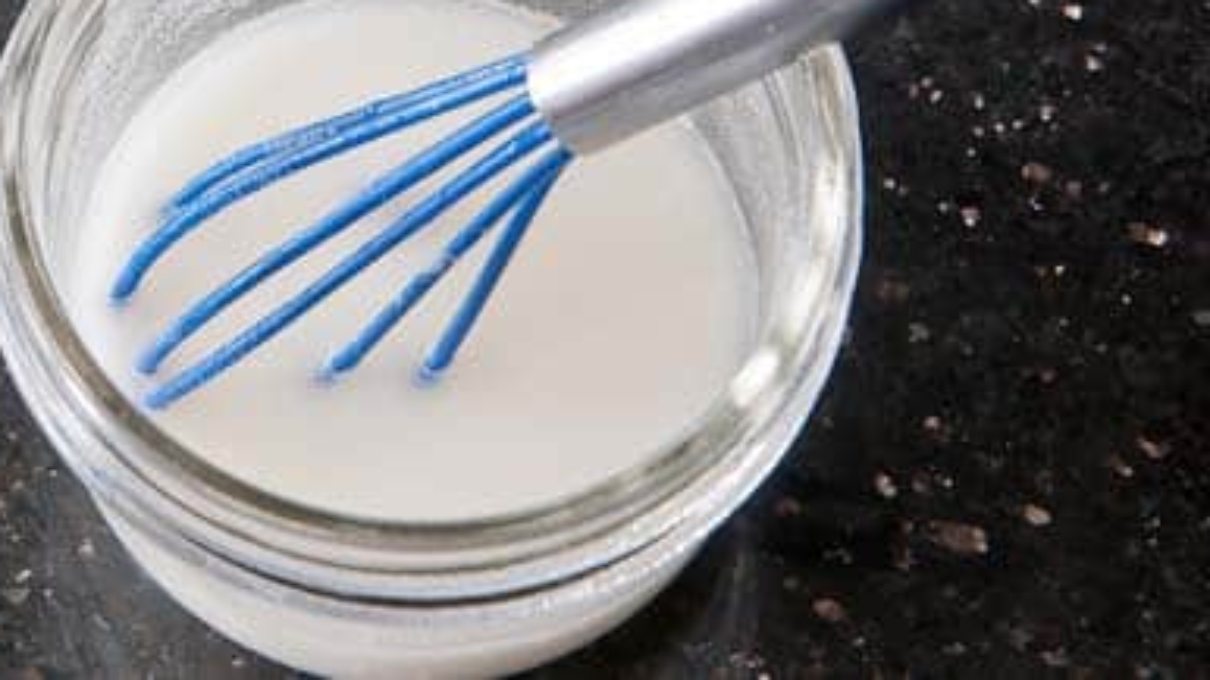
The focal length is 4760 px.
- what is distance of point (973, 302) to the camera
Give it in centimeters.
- 52.9 centimeters
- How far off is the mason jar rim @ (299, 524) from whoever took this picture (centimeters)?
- 45.5 centimeters
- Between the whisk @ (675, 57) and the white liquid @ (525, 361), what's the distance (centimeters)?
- 5.9 centimeters
